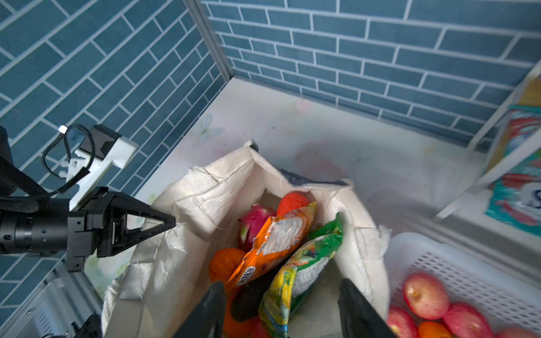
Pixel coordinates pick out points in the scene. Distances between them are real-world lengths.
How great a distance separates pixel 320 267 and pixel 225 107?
0.586 m

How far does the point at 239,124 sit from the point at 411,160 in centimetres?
47.6

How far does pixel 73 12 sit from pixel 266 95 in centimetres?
46.8

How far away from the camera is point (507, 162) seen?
0.216 m

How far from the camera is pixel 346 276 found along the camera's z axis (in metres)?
0.320

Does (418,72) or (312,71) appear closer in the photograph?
(418,72)

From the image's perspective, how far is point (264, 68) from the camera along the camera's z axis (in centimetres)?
68.4

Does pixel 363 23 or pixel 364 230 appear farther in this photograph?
pixel 363 23

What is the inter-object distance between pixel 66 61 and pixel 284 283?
24.20 inches

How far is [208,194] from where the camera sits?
0.958 ft

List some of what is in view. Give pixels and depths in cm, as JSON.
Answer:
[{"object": "dark eggplant", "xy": [249, 300], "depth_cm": 31.4}, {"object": "green packet", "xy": [299, 267], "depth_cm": 24.5}, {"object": "pink dragon fruit", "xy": [252, 222], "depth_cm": 38.9}]

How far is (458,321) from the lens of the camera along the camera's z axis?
0.283m

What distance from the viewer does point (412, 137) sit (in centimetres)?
48.5

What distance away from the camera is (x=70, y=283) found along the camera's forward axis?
21.58 inches

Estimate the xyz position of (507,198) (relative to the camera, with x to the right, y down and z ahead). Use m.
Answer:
(0.275, 0.031, 0.227)

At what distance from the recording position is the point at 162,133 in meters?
0.696

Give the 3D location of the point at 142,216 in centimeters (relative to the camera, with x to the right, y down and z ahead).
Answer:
(-17.1, 6.0, 28.0)

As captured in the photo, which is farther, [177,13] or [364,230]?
[177,13]
